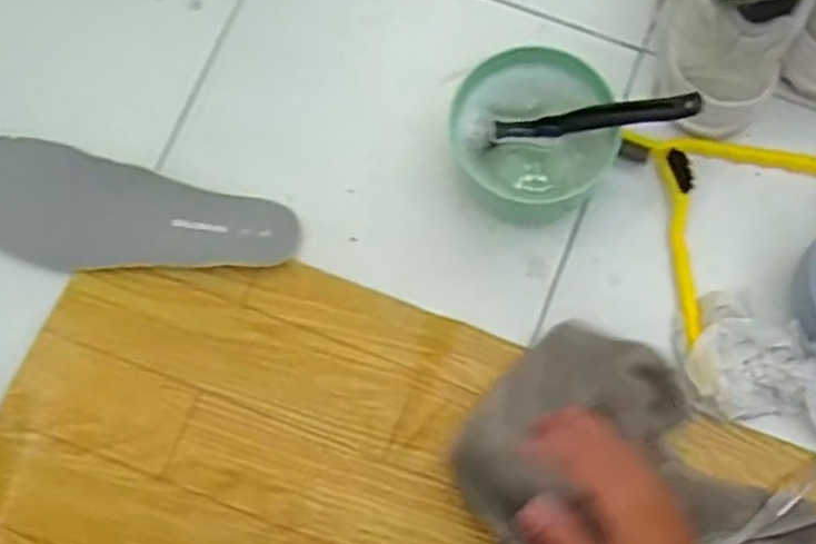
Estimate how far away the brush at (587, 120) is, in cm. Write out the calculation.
Edges: (473, 134), (701, 108)
Real size across the line of sight ≈ 15.2 cm
Size in pixels = sqrt((701 - 473)^2 + (134 - 108)^2) = 229 px
Focal length ≈ 800 px
Depth = focal length * real size / size in pixels = 800 * 15.2 / 229 = 53.1 cm
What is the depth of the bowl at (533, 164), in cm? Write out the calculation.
Edges: (533, 45), (534, 225)
Real size across the line of sight ≈ 12.4 cm
Size in pixels = sqrt((534 - 533)^2 + (225 - 45)^2) = 180 px
Depth = focal length * real size / size in pixels = 800 * 12.4 / 180 = 55.1 cm
